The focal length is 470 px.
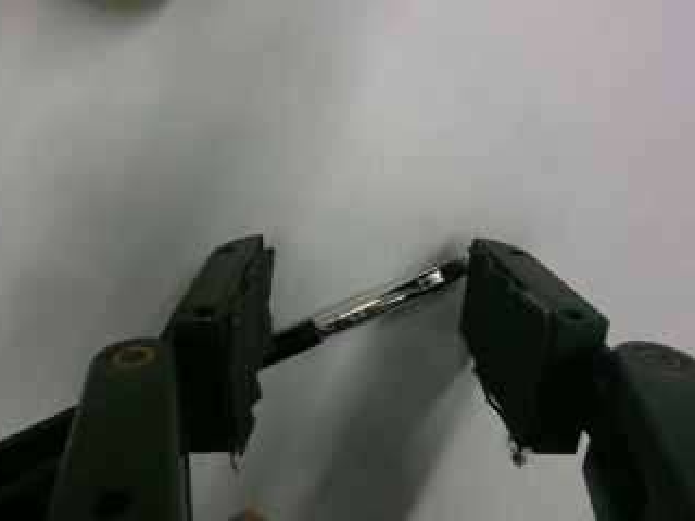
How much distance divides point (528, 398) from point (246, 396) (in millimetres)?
45

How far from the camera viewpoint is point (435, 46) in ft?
0.363

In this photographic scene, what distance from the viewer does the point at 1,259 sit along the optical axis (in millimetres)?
105

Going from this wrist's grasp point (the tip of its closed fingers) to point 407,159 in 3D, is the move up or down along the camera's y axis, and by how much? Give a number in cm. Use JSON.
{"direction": "up", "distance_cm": 3.1}

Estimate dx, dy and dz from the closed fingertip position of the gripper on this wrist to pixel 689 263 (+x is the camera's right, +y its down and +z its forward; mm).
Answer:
(77, -7, 1)

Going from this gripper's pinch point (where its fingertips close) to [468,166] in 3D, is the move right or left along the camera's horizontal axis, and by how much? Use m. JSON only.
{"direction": "right", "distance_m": 0.024}

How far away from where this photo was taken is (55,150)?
106 millimetres

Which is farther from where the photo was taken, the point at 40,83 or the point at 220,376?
the point at 40,83

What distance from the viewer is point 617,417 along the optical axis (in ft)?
0.206

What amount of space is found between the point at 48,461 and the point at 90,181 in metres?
0.068

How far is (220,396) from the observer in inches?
2.70

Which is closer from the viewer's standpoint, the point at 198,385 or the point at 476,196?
the point at 198,385

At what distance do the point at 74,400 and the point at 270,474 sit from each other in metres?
0.049

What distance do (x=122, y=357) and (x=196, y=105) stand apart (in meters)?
0.067

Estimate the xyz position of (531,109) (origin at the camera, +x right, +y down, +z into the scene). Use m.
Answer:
(0.043, -0.035, 0.112)

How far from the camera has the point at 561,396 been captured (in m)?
0.072

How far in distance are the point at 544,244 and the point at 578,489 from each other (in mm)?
58

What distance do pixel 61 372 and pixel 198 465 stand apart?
39 mm

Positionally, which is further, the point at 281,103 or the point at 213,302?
the point at 281,103

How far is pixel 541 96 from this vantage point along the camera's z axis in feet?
0.368

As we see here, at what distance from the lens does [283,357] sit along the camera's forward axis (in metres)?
0.108

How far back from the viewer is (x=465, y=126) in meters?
0.111

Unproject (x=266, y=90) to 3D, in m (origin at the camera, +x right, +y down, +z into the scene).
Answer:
(-0.019, -0.040, 0.108)

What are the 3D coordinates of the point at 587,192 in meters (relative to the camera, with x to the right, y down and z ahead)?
(0.056, -0.016, 0.113)

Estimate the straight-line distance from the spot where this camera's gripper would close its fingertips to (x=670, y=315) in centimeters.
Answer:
7.2
